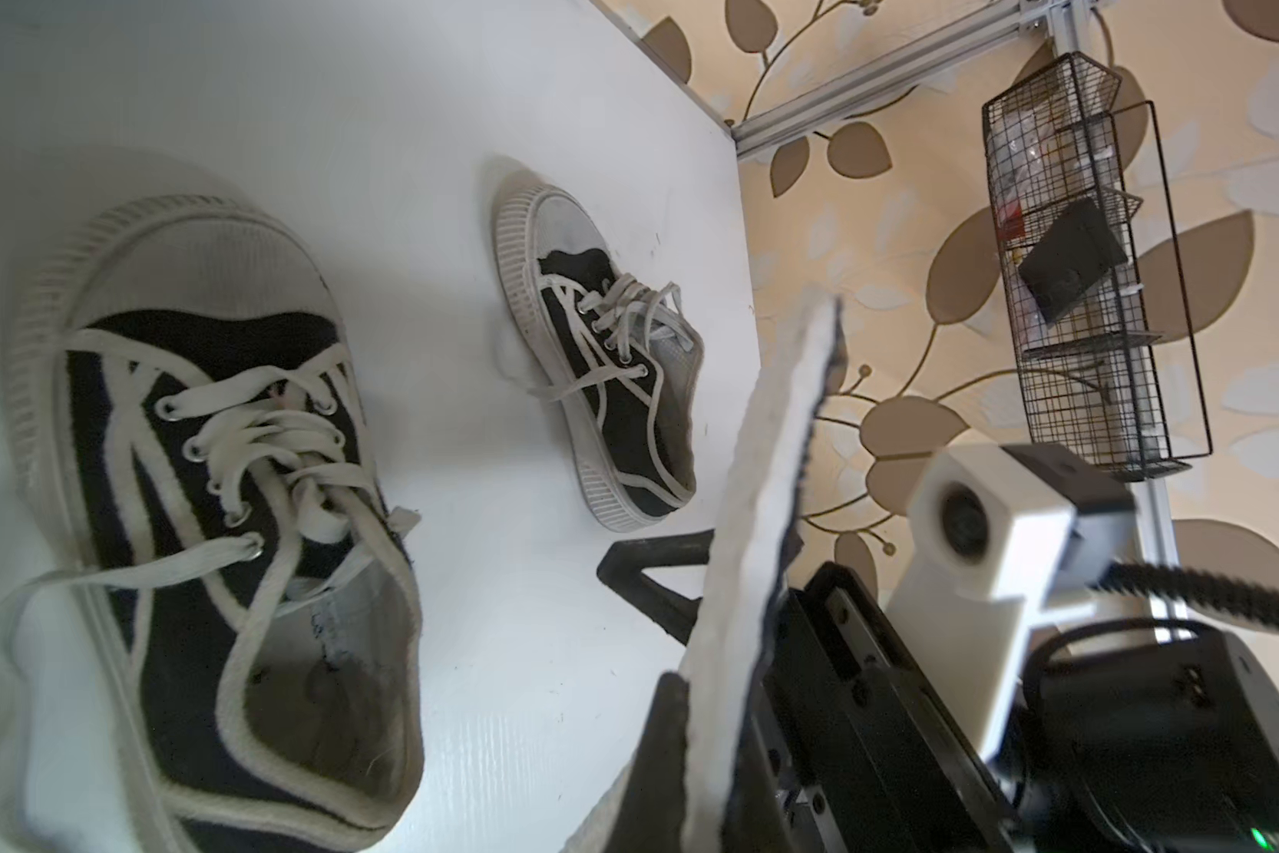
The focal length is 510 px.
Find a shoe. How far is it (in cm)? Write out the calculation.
Location: (619, 350)
Edge pixels: (547, 376), (681, 315)
Span in pixels = √((681 - 547)² + (376 - 315)²) = 147 px
Physical span ≈ 10.4 cm
Depth = focal length · physical span / span in pixels = 510 · 10.4 / 147 = 36.1 cm
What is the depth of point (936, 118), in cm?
66.5
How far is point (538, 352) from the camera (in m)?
0.36
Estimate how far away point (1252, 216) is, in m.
0.51
